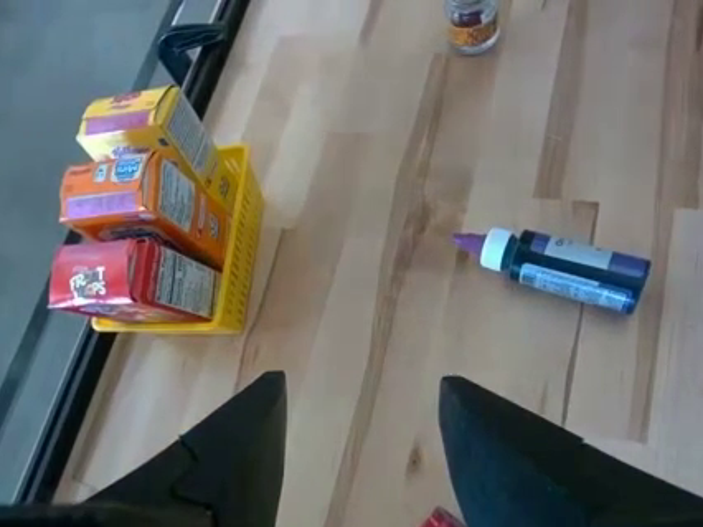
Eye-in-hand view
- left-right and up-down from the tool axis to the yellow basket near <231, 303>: 3 inches left, then 3 inches down
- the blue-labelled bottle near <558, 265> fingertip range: 10 inches
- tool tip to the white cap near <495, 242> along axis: 10 inches
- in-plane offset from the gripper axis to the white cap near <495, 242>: 4 inches right, then 1 inch down
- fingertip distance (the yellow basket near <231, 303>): 12 inches
